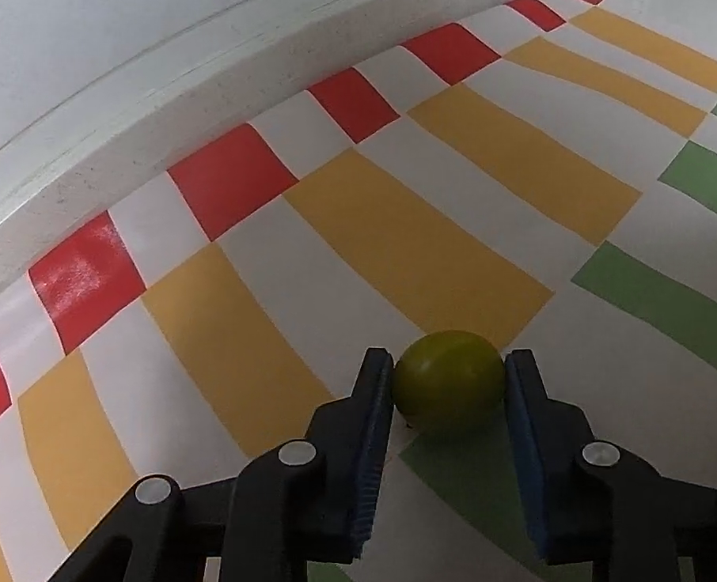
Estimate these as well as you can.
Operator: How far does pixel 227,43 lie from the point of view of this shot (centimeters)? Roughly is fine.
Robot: Approximately 18 centimeters.
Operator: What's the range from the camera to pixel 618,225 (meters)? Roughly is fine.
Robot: That's 0.15 meters.
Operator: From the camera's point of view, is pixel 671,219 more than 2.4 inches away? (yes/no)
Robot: Yes
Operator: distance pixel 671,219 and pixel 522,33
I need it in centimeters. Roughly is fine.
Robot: The distance is about 15 centimeters.
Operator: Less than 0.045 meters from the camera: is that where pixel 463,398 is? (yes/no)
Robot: No
